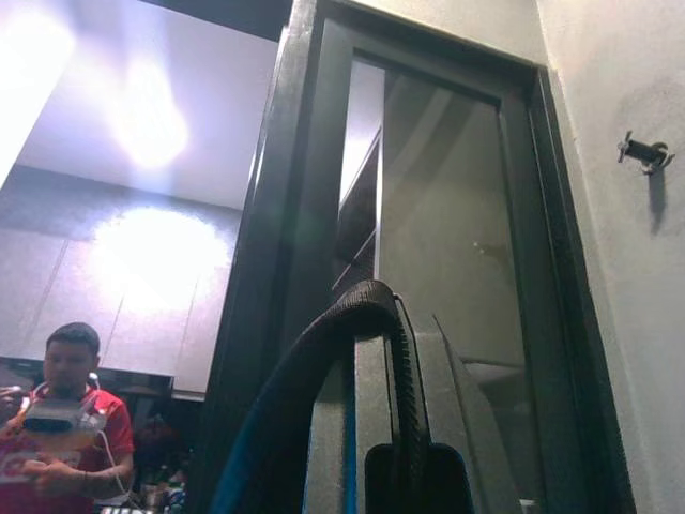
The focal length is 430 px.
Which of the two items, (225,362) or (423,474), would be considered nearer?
(423,474)

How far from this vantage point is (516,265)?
2.622ft

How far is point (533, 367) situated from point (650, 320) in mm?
185

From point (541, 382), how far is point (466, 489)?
2.410 ft

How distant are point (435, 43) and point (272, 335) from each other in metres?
0.709

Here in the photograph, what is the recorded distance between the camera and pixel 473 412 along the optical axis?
73mm

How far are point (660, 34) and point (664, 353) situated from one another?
52.1 centimetres

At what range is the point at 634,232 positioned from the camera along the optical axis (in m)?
0.714

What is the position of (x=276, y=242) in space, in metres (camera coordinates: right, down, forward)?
(-0.093, -0.014, 0.611)

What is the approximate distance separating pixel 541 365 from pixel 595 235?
0.899 feet

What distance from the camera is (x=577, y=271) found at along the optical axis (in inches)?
29.99

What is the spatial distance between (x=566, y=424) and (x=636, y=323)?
0.194 meters

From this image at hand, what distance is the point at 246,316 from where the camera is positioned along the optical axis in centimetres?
54.4

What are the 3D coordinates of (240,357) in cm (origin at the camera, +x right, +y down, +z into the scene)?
(-12.4, 12.6, 52.1)

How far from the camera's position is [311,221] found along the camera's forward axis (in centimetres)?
66.1

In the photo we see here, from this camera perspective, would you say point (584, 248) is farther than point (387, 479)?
Yes

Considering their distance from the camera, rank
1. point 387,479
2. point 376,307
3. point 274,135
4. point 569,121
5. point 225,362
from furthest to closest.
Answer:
1. point 569,121
2. point 274,135
3. point 225,362
4. point 376,307
5. point 387,479

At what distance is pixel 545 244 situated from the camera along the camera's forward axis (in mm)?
823

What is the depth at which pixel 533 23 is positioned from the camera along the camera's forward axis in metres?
1.064

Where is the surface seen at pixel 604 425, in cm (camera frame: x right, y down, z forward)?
(39.6, 26.3, 65.5)

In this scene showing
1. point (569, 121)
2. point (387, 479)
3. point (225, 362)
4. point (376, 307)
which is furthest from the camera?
point (569, 121)

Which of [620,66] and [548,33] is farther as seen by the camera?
[548,33]

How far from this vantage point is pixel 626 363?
0.693m
